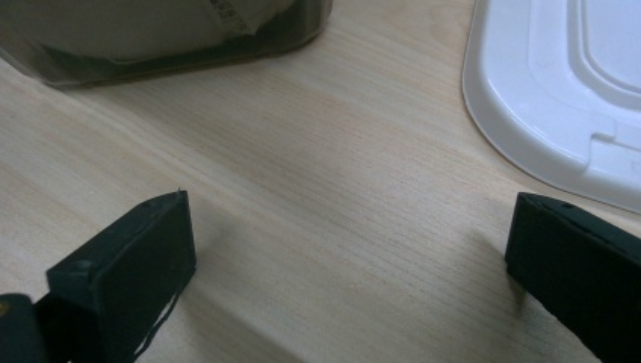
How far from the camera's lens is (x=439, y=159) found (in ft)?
0.37

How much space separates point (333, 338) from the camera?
0.288 feet

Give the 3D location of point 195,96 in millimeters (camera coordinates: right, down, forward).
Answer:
(-48, -33, 126)

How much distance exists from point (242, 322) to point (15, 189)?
0.09m

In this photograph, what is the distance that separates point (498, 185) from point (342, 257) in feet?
0.19

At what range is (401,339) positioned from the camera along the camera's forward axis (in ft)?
0.29

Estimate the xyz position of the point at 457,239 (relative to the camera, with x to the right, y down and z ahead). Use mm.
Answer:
(42, 18, 100)

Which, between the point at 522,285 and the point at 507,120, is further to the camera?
the point at 507,120

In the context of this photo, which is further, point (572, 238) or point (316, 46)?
point (316, 46)

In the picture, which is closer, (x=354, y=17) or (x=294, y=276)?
(x=294, y=276)

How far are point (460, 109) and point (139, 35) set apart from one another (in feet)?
0.38

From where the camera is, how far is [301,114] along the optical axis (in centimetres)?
12.2

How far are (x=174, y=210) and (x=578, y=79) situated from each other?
0.14 m

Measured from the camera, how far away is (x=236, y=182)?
0.358 feet

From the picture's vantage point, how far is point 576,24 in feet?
0.42

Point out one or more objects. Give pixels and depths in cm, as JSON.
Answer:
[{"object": "white lid", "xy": [575, 91], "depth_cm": 11.7}]

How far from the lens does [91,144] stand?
0.12 metres

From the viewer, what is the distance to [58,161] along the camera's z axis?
4.45 inches
